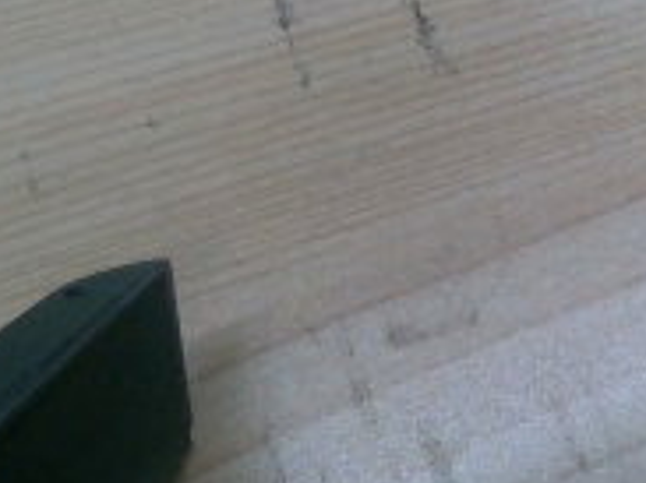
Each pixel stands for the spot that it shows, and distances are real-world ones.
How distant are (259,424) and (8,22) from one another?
0.274 ft

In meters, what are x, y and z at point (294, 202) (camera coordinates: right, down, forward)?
(-0.003, -0.006, 0.115)

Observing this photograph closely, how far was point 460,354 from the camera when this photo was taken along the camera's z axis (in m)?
0.099

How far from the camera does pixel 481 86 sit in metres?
0.118

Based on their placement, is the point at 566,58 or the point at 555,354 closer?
the point at 555,354

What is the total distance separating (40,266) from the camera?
0.118 metres

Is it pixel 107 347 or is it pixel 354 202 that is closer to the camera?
pixel 107 347

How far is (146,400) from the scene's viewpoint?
0.082 meters

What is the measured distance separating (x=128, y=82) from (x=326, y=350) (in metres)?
0.057

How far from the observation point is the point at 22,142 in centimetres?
12.8

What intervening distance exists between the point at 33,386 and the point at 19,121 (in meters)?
0.073

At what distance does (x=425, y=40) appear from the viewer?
124 millimetres

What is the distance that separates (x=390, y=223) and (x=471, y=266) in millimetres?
13

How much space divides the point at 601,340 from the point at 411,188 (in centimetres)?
3.5

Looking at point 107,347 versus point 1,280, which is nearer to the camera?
point 107,347

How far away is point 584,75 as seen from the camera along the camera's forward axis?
11.5 centimetres

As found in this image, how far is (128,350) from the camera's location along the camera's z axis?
7.9 centimetres

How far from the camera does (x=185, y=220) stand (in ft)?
0.383

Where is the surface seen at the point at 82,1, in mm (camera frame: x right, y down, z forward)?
(-39, -41, 140)

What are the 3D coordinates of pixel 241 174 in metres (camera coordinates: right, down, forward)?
(-0.011, -0.010, 0.118)

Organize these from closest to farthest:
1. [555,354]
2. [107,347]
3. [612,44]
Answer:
[107,347] → [555,354] → [612,44]

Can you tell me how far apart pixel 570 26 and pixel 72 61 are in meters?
0.081

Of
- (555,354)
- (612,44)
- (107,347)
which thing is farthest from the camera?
(612,44)
